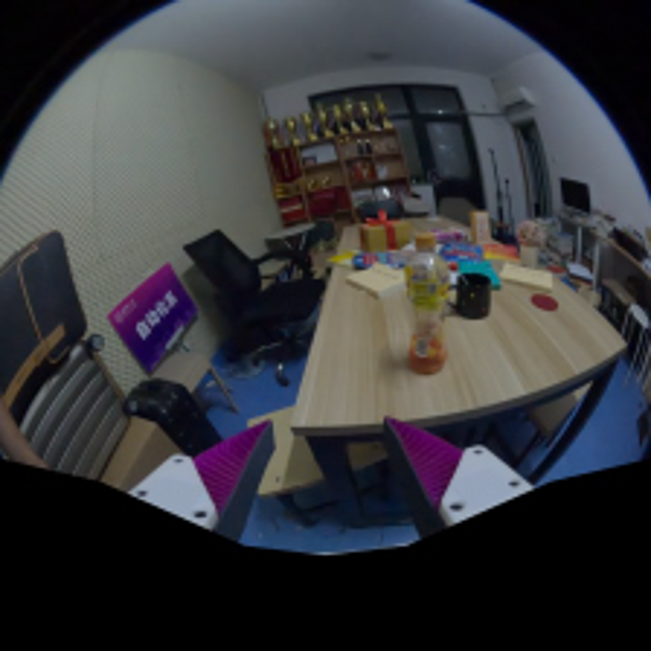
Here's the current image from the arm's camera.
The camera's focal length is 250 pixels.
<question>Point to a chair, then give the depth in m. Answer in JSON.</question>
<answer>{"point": [225, 265], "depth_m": 1.4}</answer>
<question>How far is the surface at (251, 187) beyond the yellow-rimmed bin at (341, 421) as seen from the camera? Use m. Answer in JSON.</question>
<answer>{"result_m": null}</answer>
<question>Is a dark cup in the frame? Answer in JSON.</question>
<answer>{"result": true}</answer>
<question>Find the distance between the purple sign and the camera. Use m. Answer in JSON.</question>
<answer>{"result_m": 1.1}</answer>
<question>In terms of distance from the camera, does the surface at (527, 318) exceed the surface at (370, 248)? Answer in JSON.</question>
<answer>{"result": false}</answer>
